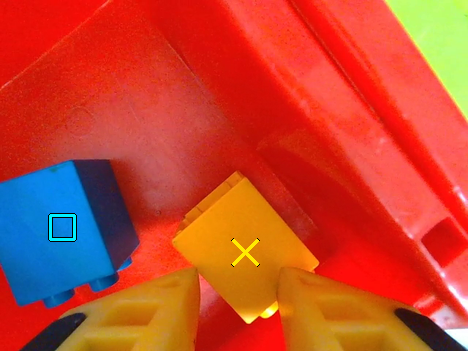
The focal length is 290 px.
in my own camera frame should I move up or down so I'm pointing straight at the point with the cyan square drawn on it Up.
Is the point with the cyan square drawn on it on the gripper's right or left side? Left.
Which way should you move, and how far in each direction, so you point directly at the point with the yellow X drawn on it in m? Right 0.002 m, up 0.011 m.
